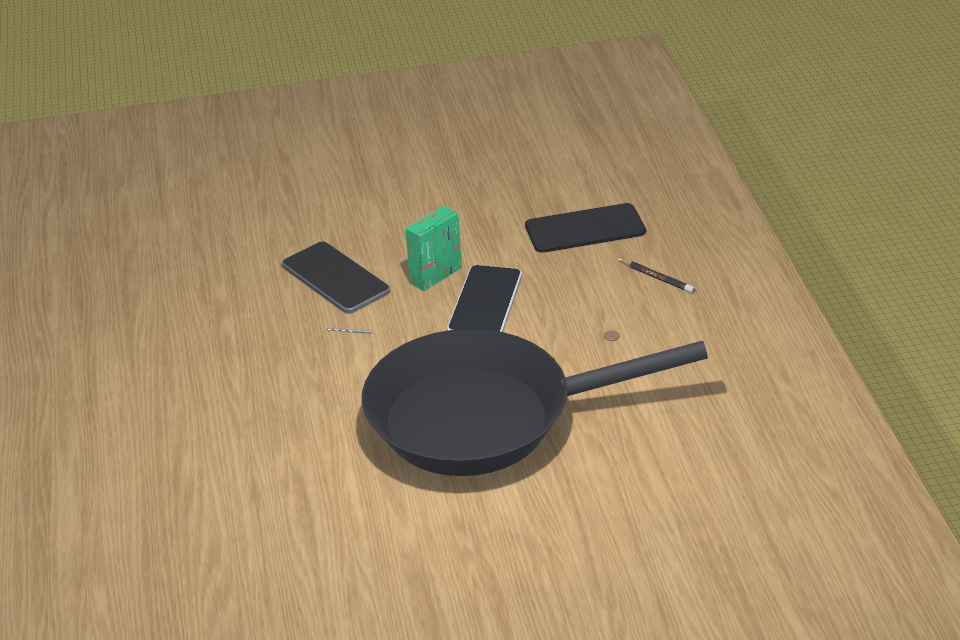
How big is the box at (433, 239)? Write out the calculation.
Actual span ≈ 9.3 cm
Opposite edges: (431, 213), (437, 282)
Span in the image = √((437 − 431)² + (282 − 213)²) = 69 px
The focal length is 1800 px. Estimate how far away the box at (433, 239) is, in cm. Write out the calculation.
Distance from the camera = focal length × actual span / span in the image = 1800 × 9.3 / 69 = 242.6 cm
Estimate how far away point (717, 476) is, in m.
2.018
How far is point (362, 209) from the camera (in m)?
2.483
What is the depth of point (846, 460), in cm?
203.0
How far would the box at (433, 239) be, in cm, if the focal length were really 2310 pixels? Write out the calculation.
Distance from the camera = focal length × actual span / span in the image = 2310 × 9.3 / 69 = 311.3 cm
